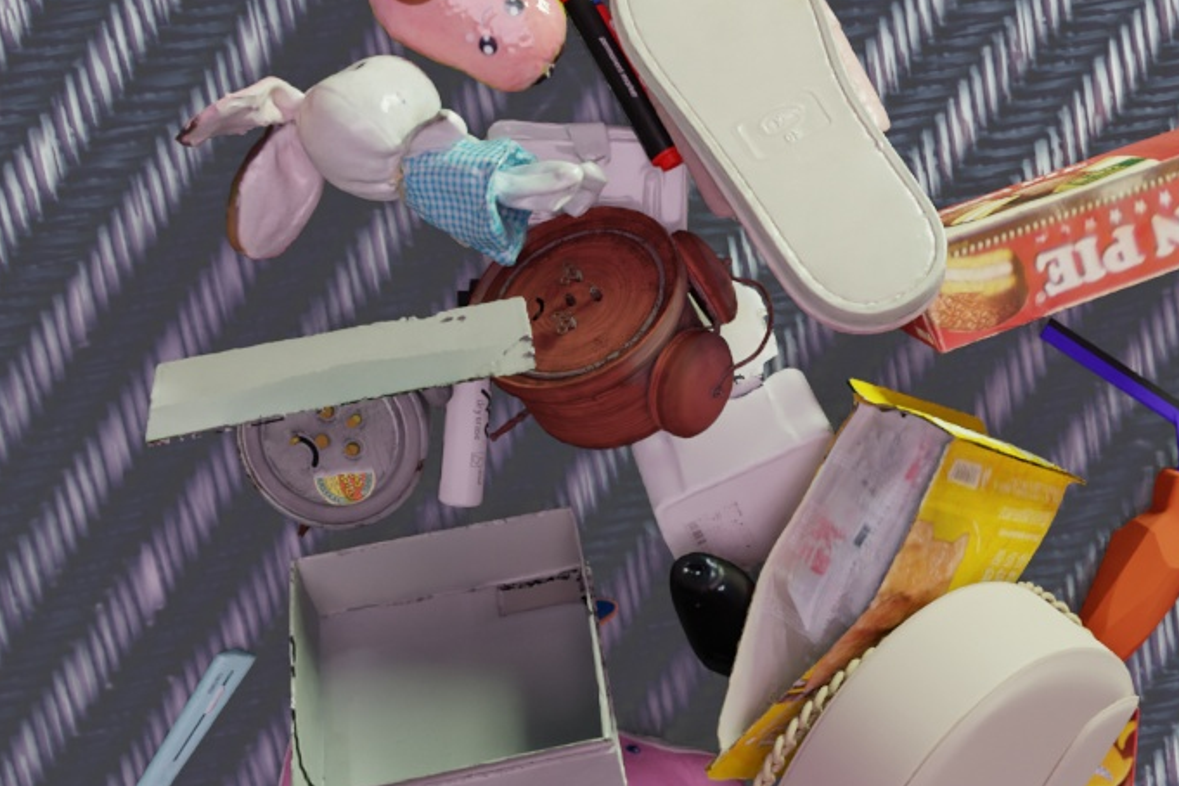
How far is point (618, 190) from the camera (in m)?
0.852
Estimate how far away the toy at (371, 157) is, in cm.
81.6
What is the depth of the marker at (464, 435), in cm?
88.2
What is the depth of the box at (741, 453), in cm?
88.1
